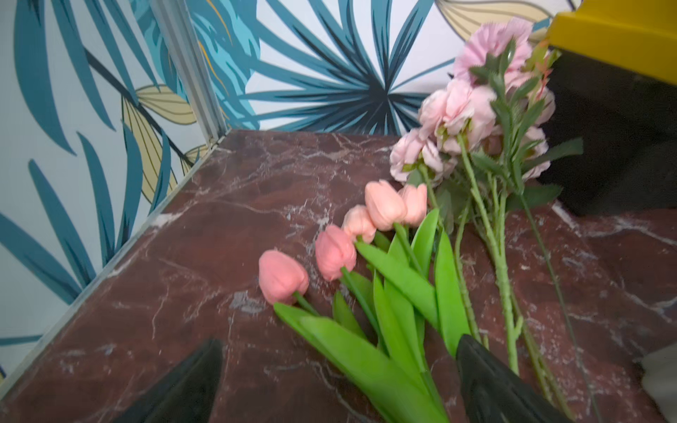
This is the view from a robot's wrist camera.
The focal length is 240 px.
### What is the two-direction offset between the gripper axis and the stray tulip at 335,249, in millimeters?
Move the gripper 2 millimeters left and 27 millimeters down.

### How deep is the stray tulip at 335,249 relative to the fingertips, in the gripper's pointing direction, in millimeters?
99 millimeters ahead.

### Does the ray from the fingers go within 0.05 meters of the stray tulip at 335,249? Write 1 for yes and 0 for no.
1

